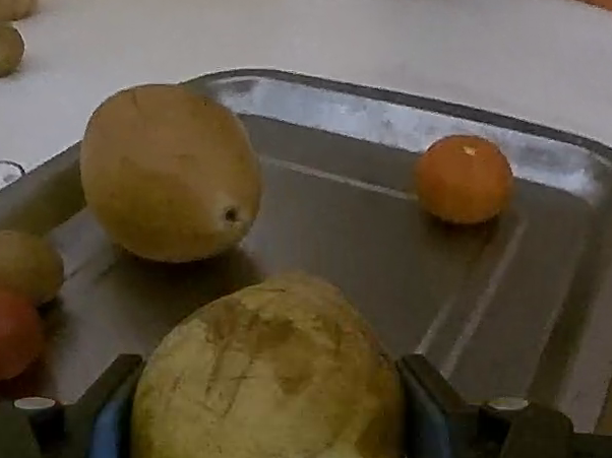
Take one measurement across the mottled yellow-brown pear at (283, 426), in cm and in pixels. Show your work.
True span ≈ 4.2 cm
Endpoints: (131, 426), (403, 426)
Span in the image = 403 - 131 = 272 px
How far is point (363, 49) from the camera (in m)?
0.40
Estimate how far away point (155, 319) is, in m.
0.22
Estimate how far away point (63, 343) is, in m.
0.21
